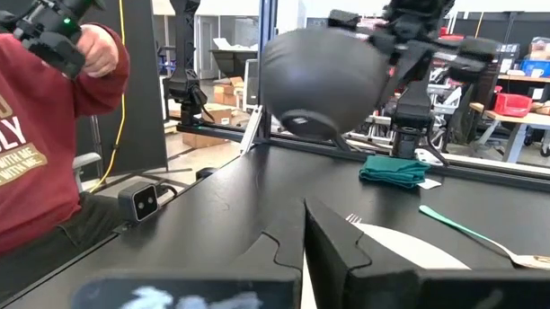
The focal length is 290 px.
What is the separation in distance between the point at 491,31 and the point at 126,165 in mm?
4294

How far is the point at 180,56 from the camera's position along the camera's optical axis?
0.765m

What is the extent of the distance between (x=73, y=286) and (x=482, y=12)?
4543 mm

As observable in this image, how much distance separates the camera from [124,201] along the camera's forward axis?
0.390 m

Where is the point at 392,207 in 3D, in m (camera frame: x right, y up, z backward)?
(0.199, -0.091, -0.489)

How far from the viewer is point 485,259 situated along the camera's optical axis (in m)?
0.371

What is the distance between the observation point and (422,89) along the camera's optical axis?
618 mm

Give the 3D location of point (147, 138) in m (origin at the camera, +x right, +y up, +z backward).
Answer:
(-1.094, 0.135, -2.466)

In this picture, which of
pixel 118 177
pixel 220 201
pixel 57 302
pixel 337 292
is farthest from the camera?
pixel 118 177

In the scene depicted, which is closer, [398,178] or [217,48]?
[398,178]

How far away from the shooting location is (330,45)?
0.276m

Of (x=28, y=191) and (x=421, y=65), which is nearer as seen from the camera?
(x=421, y=65)

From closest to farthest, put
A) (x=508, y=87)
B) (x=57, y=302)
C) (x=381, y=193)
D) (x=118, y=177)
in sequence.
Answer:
(x=57, y=302), (x=381, y=193), (x=118, y=177), (x=508, y=87)

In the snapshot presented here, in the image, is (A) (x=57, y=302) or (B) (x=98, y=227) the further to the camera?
(B) (x=98, y=227)

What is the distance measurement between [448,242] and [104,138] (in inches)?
97.15

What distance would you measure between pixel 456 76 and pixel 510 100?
2059mm

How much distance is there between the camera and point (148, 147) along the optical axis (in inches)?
97.80

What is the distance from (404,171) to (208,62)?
16.487ft

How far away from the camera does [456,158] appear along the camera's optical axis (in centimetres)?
70.6

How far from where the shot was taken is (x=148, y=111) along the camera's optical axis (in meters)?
2.415

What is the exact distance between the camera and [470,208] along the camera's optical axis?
498mm

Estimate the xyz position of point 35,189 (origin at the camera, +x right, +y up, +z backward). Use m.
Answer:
(-0.489, -0.072, -0.577)

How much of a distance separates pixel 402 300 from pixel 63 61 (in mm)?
482
